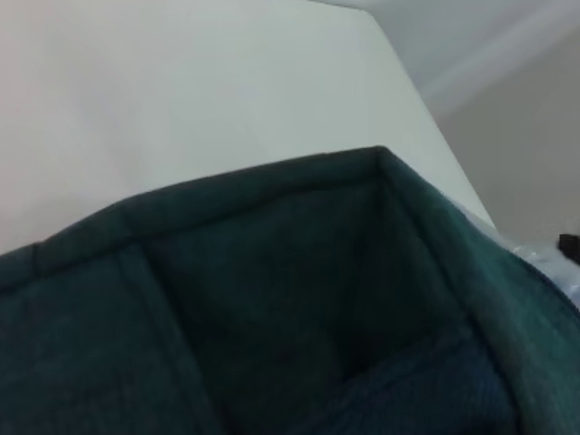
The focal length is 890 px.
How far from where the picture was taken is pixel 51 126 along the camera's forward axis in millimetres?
451

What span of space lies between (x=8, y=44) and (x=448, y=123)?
47.56 inches

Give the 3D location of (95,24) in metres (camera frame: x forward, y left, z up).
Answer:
(0.517, 0.112, 0.112)

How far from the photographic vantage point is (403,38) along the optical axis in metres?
1.020

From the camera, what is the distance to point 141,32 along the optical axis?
0.549 m

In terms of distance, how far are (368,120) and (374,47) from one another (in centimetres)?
11.9

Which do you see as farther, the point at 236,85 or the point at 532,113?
the point at 532,113

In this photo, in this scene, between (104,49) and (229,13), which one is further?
(229,13)

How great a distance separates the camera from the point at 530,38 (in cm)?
133.7

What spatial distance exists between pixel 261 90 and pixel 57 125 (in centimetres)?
21.0

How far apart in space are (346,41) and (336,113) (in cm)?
11.3

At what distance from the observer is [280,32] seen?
699 millimetres

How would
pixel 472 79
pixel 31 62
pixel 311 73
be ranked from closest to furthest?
1. pixel 31 62
2. pixel 311 73
3. pixel 472 79

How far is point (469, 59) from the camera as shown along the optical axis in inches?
50.12

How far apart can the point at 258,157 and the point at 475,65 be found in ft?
2.705

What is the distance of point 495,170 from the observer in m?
1.556

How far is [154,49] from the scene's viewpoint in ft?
1.815

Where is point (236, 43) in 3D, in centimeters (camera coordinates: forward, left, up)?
(63.6, 3.8, 12.5)

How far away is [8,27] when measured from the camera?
45.7 cm

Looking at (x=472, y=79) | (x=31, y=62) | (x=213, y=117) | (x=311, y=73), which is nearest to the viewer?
(x=31, y=62)

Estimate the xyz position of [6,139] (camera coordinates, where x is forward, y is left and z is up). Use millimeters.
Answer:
(423, 132, 37)

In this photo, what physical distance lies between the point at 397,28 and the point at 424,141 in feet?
0.618
